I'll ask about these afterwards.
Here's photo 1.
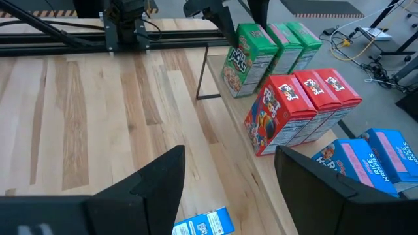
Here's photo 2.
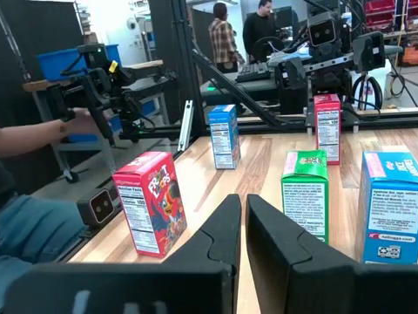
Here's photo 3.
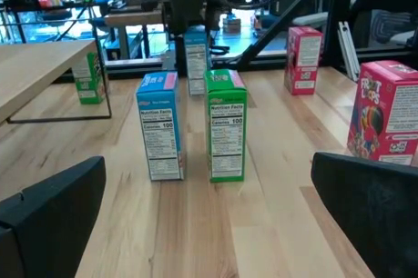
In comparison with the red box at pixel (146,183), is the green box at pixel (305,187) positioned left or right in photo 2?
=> right
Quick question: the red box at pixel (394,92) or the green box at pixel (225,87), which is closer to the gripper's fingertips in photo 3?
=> green box
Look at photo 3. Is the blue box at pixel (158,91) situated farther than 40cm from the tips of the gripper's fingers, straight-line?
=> No.
